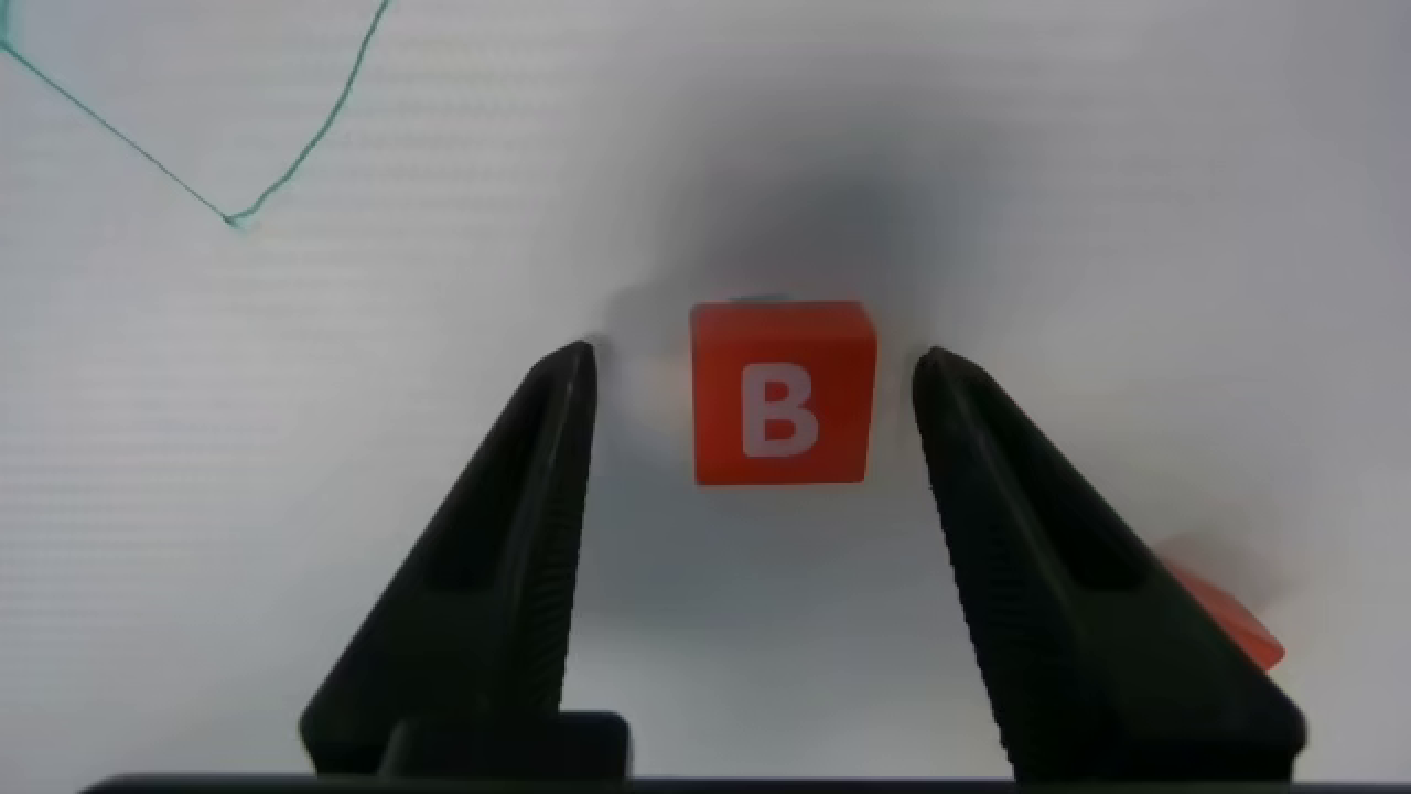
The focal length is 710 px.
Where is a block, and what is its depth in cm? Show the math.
Pixel: (781, 353)
Opposite edges: (783, 303), (783, 484)
Apparent size = 484 - 303 = 181 px
Actual size ~ 3.1 cm
Depth = focal length * actual size / apparent size = 710 * 3.1 / 181 = 12.2 cm
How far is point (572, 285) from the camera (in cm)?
12.6
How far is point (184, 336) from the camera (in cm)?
13.0
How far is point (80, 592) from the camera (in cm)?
15.8
